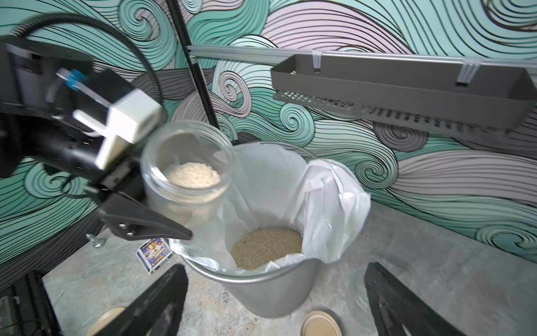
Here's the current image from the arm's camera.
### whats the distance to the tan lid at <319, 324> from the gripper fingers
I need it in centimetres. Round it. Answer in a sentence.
The gap between the jaw tips and the tan lid at <319, 324> is about 42 centimetres.

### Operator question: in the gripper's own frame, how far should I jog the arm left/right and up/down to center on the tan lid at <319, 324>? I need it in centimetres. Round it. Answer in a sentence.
Aligning the claw with the tan lid at <319, 324> in the end effector's frame takes 10 centimetres to the right and 37 centimetres down.

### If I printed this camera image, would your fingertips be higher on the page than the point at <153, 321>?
Yes.

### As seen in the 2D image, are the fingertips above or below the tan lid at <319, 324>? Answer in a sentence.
In the 2D image, the fingertips are above the tan lid at <319, 324>.

